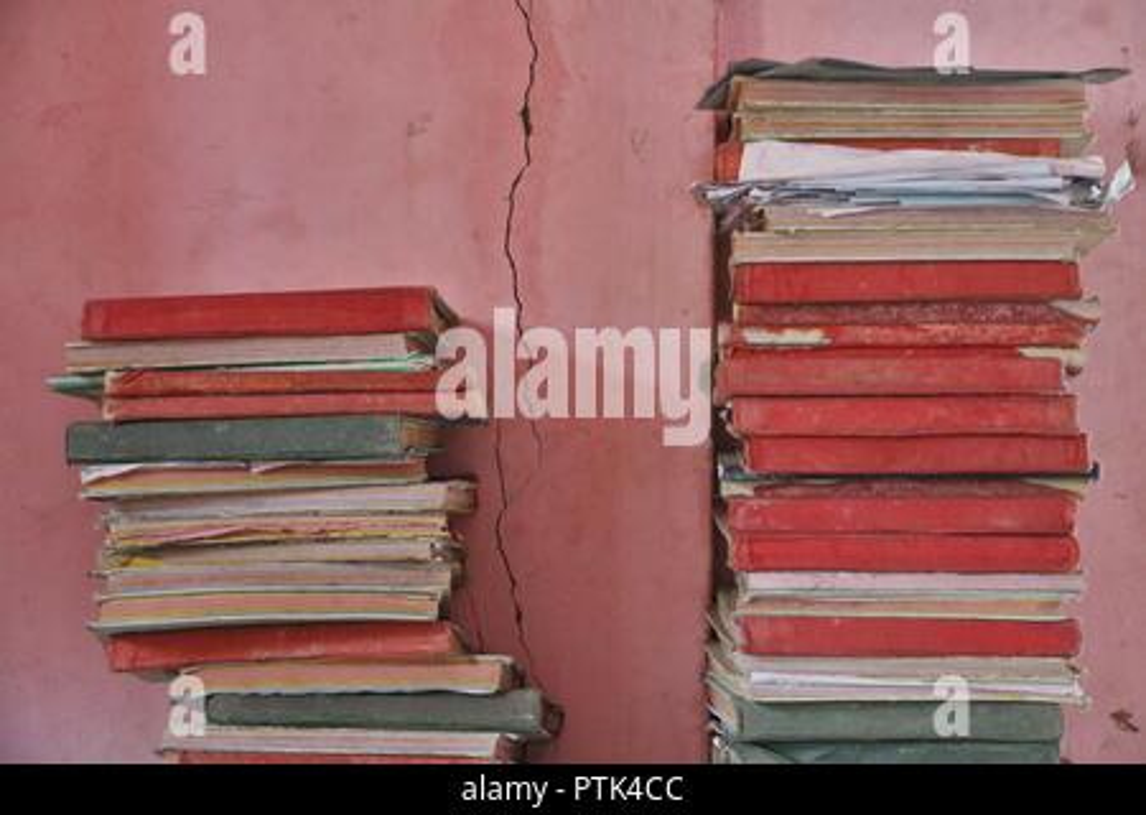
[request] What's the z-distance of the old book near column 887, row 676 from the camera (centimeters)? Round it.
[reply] About 140 cm.
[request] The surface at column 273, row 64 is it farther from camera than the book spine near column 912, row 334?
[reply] yes
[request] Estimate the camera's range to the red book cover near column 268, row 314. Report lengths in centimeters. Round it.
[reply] 144 cm.
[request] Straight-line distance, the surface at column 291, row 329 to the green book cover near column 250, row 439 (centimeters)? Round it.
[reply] I get 10 cm.
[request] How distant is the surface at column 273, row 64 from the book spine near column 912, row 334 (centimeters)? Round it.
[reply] My estimate is 70 cm.
